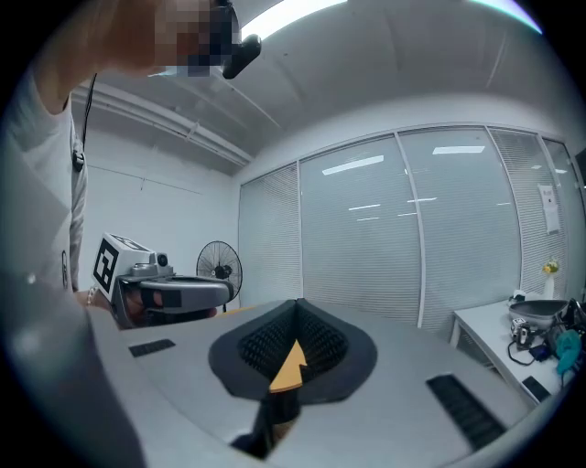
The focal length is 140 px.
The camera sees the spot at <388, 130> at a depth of 3.3 ft.
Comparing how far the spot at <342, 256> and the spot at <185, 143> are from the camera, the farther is the spot at <185, 143>.
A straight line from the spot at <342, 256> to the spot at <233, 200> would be 6.1 ft long.
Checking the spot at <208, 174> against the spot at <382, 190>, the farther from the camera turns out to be the spot at <208, 174>.
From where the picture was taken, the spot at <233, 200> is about 7.0 ft away.
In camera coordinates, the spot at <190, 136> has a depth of 4.0 ft.
